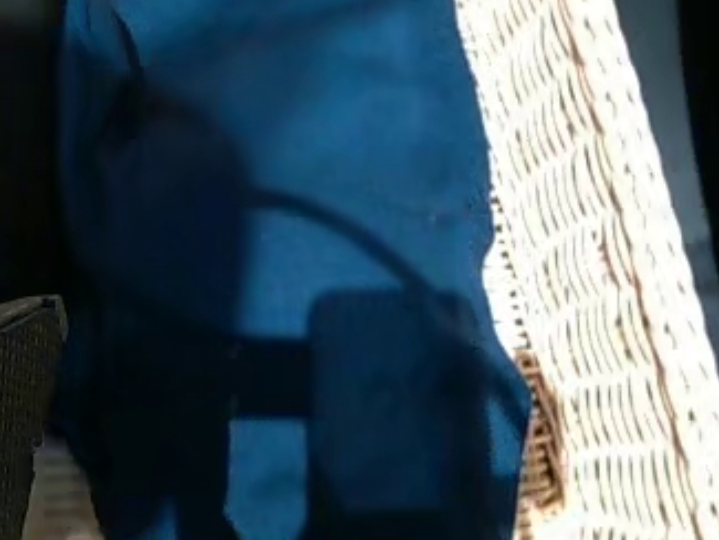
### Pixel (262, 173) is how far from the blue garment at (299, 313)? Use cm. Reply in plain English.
The actual distance between the blue garment at (299, 313) and pixel (262, 173) is close to 4.5 cm.

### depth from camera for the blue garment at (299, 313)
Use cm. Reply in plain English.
The blue garment at (299, 313) appears at a camera distance of 25.1 cm.

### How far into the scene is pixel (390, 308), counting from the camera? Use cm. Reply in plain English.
The depth of pixel (390, 308) is 25.4 cm.

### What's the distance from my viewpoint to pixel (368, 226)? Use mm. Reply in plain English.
Pixel (368, 226) appears at a camera distance of 261 mm.

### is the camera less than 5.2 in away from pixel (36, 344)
Yep

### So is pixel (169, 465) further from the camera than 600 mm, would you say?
Nope

